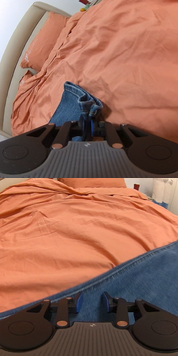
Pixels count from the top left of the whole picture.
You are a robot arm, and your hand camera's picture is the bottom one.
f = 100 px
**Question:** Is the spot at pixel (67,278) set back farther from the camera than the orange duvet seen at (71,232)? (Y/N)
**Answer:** N

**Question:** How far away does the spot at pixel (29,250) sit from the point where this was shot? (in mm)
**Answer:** 208

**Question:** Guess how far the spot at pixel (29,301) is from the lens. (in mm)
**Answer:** 140

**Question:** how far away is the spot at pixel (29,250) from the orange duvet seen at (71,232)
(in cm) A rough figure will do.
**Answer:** 11

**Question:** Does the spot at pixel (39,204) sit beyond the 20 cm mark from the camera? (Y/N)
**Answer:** Y

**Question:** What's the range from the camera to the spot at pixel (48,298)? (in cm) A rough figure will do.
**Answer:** 13

